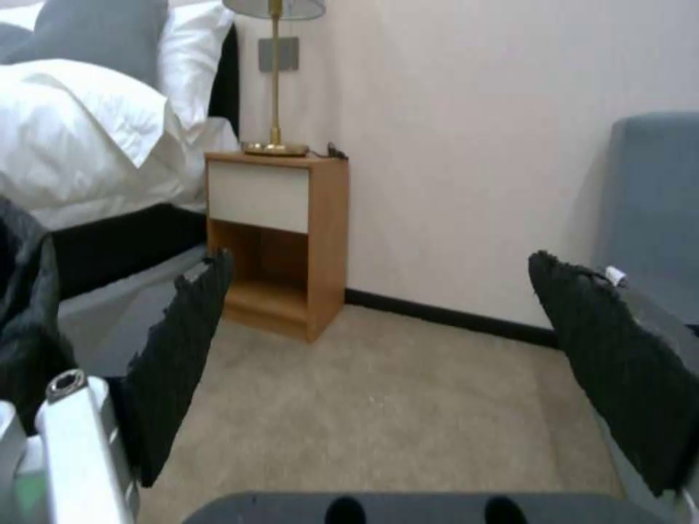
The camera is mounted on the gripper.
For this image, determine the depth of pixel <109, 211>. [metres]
Pixel <109, 211> sits about 0.902 metres away.
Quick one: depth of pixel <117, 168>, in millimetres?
The camera is 893 millimetres from pixel <117, 168>.
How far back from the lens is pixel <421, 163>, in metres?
Estimated at 1.267 metres.
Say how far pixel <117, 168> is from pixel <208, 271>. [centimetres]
97.7 centimetres or so.
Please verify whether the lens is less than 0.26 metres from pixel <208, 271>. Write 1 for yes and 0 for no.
1
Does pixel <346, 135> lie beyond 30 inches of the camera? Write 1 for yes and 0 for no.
1
